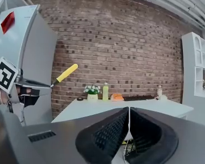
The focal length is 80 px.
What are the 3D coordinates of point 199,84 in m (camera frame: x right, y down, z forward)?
(1.616, 0.134, 0.813)

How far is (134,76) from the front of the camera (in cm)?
109.7

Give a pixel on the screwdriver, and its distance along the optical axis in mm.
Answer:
[65, 73], 323 mm

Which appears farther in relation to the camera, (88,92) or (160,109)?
(88,92)

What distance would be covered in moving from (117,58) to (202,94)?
154.9cm

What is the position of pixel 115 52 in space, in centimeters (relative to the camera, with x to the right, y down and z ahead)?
(15.7, -39.8, 106.7)

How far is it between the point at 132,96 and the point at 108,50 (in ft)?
2.338

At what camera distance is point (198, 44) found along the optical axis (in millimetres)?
735

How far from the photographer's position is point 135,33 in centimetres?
103.6

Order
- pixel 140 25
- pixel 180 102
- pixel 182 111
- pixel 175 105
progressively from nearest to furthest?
pixel 182 111 < pixel 175 105 < pixel 140 25 < pixel 180 102

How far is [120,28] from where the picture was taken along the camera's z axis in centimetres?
103.3

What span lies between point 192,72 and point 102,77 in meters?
1.467

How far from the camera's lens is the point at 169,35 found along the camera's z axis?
1.026 m

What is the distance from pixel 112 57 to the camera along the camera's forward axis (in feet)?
3.524

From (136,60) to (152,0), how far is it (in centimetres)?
131.8

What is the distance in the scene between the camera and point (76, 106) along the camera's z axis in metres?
0.839

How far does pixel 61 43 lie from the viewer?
1056mm

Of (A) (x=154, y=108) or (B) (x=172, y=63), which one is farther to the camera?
(B) (x=172, y=63)
